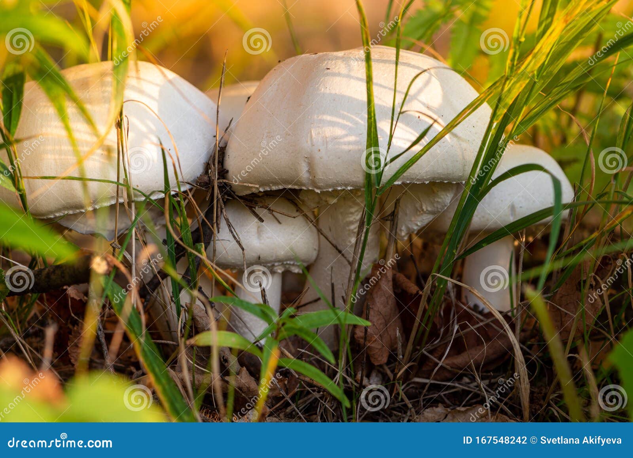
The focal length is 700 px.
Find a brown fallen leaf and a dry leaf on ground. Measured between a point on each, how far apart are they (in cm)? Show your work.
Brown fallen leaf: at (465, 341), depth ≈ 24.5 cm
Dry leaf on ground: at (380, 316), depth ≈ 24.8 cm
Difference across the image ≈ 3.1 cm
Depth difference = 24.8 - 24.5 = 0.3 cm
Total distance = √(difference across the image² + depth difference²) = √(3.1² + 0.3²) = 3.1 cm
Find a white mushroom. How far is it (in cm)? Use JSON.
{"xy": [338, 140], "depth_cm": 21.4}
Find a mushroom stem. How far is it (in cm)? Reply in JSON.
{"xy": [338, 258], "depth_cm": 27.2}
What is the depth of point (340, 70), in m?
0.23
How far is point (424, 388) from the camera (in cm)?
23.8
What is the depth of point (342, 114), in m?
0.22
